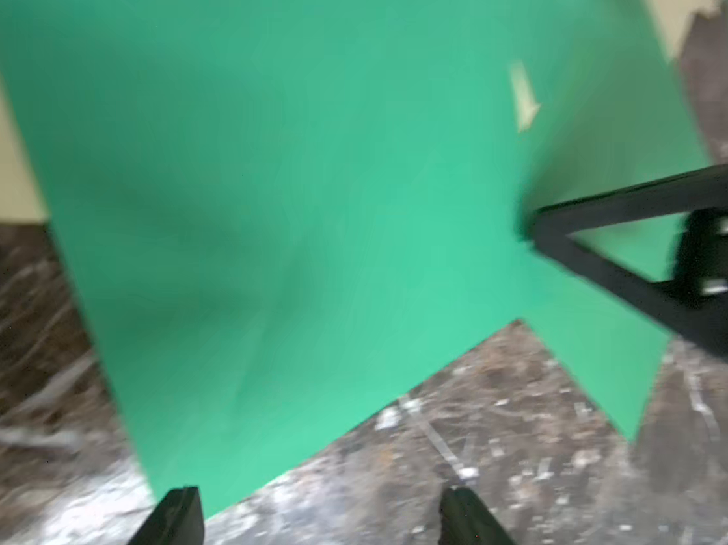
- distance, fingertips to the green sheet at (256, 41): 120mm
